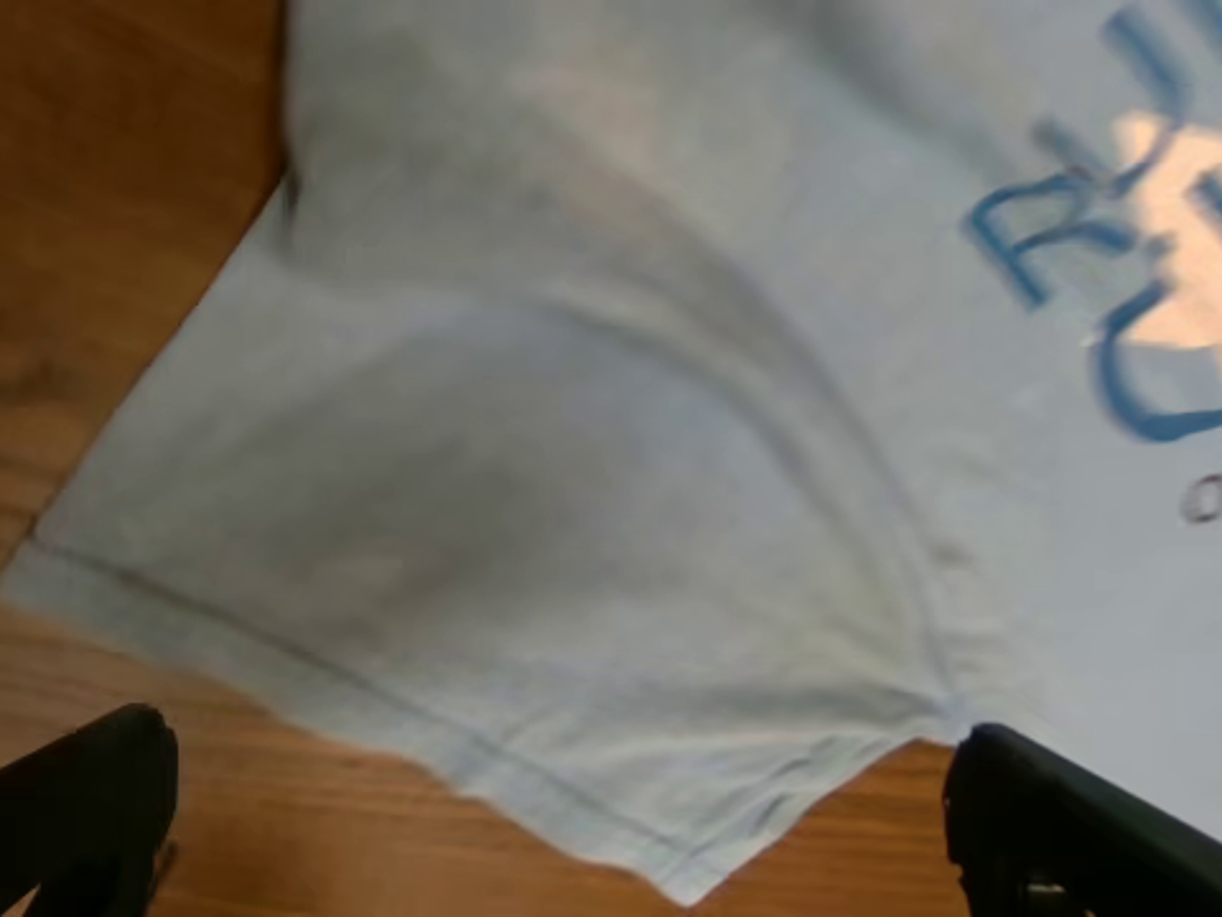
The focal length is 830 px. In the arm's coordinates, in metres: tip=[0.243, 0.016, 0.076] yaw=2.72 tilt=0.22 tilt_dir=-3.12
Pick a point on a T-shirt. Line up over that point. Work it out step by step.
T-shirt: at (754, 424)
Going straight down, the gripper lands at: (483, 471)
Error right in the image ≈ 0.061 m
Error up in the image ≈ 0.008 m
Image right, in the arm's axes = (cos(yaw), sin(yaw)) = (cos(2.72), sin(2.72)) = (-0.912, 0.409)
Image up, in the arm's axes = (-sin(yaw), cos(yaw)) = (-0.409, -0.912)
Move = error right · image right + error up · image up = 0.061 · (-0.912, 0.409) + 0.008 · (-0.409, -0.912) = (-0.059, 0.018) m
Goal = tip + move = (0.243, 0.016) + (-0.059, 0.018) = (0.184, 0.034) m
Length of the move = √((-0.059)² + 0.018²) = 0.062 m
Lined up before moving (within 0.02 m)? 0.062 ≥ 0.02, so no
